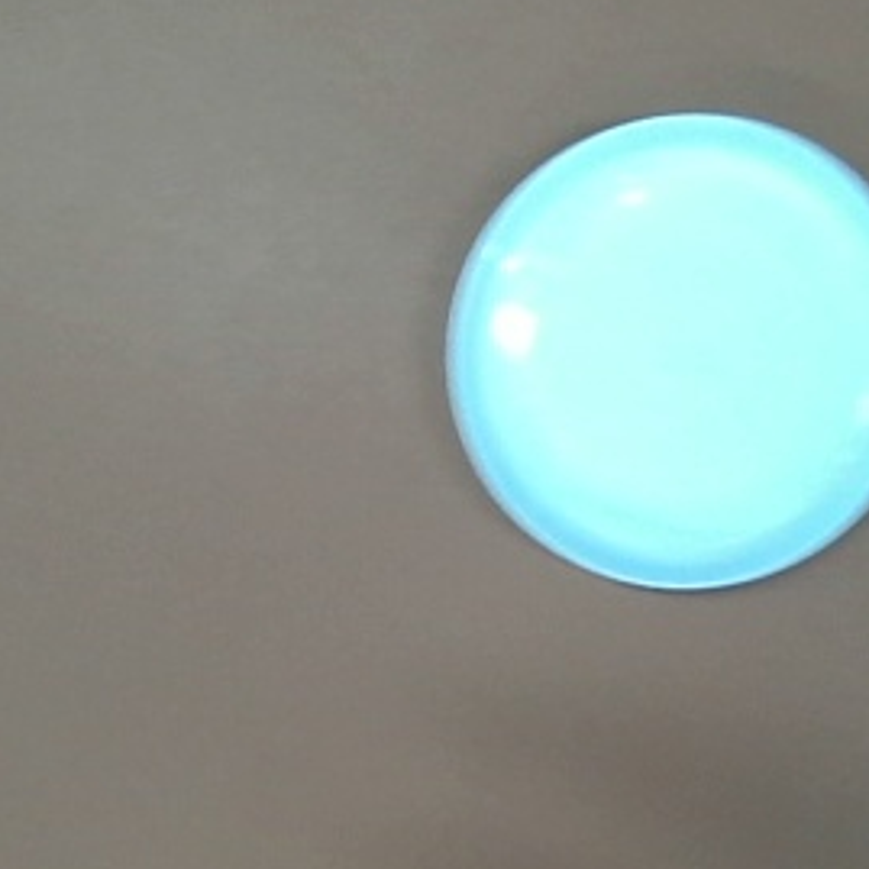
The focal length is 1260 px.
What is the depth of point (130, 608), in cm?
53.5
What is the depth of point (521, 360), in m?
0.507
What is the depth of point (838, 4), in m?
0.495
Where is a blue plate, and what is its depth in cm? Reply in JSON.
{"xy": [689, 350], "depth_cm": 50.5}
